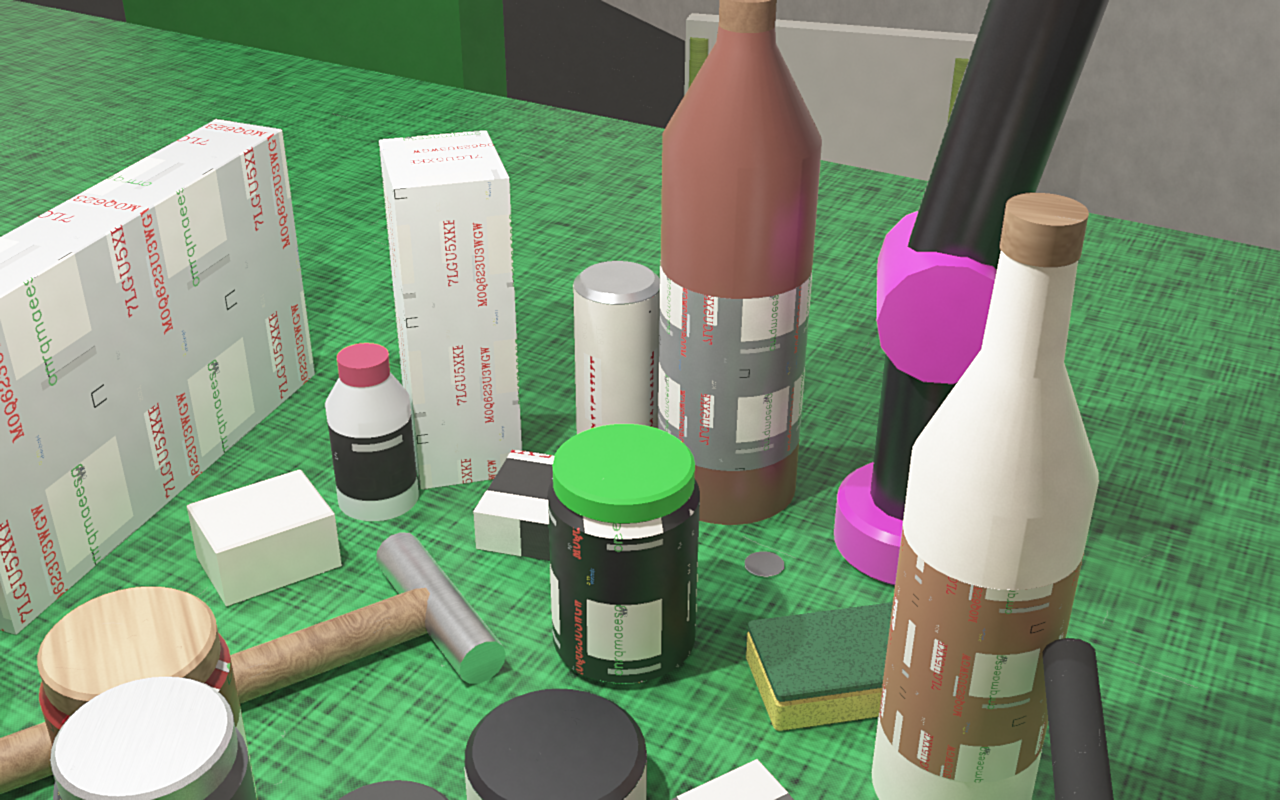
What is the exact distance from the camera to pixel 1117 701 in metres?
0.732

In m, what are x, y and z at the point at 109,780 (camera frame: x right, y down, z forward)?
(-0.186, 0.133, 0.493)

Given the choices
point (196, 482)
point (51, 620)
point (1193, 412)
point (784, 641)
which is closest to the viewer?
point (784, 641)

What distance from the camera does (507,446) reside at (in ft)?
2.923

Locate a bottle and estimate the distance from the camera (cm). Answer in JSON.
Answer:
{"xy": [738, 269], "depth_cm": 77.1}

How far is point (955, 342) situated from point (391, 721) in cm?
34.9

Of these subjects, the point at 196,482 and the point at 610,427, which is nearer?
the point at 610,427

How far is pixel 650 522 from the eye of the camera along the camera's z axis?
2.256 ft

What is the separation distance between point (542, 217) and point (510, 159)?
142 mm

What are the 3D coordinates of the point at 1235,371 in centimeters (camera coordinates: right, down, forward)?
(43.3, -2.1, 102.4)

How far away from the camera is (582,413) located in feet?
2.896

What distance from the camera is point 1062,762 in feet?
1.789

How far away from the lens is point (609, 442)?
72.0cm

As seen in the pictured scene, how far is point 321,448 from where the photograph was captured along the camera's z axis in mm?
931

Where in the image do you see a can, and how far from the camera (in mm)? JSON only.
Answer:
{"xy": [617, 345], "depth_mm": 844}

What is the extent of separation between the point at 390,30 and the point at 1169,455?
3.972 feet

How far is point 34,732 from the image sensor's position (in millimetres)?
674

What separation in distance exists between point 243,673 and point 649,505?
22.6cm

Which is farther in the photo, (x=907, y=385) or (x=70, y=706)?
(x=907, y=385)
